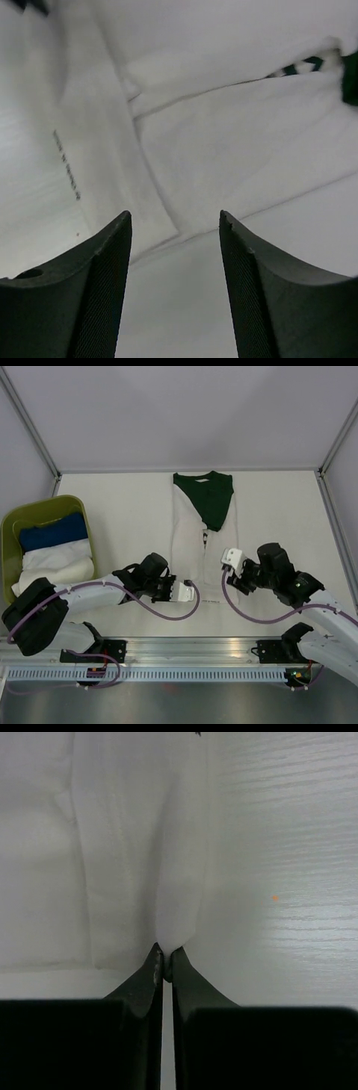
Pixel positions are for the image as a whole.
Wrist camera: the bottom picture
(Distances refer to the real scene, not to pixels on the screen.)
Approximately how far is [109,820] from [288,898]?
4.04 inches

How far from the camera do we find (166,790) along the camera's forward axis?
5.83 inches

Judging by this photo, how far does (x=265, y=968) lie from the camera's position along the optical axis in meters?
0.16

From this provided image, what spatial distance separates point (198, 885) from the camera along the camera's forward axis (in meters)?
0.15

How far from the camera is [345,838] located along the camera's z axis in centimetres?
13.7

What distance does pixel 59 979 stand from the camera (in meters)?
0.18

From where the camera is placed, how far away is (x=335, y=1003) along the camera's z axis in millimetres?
152

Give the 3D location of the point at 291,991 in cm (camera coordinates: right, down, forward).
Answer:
(6.0, 4.3, 15.6)

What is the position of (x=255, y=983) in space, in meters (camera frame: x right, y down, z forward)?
(0.041, 0.039, 0.159)

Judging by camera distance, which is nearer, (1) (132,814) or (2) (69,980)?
(1) (132,814)

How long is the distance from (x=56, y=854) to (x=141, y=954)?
77 millimetres

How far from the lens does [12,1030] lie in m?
0.03

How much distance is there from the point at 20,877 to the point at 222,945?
0.13 meters

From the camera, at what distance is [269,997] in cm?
15.9

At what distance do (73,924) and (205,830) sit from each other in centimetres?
9.5

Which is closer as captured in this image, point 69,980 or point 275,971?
point 275,971
